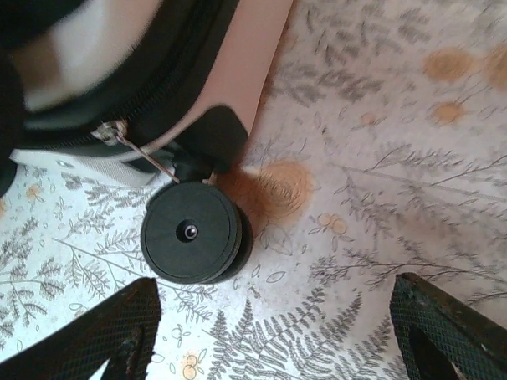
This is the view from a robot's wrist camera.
**If the column index for the pale shell at (268, 37) were accidentally copied from the black wheel at (191, 232), would it be too small or too large, with columns numbered left to right?**
Too small.

**If the image is turned a quarter turn counterclockwise, does the pale shell at (268, 37) end up lower or higher than the black wheel at (191, 232)?**
Higher.

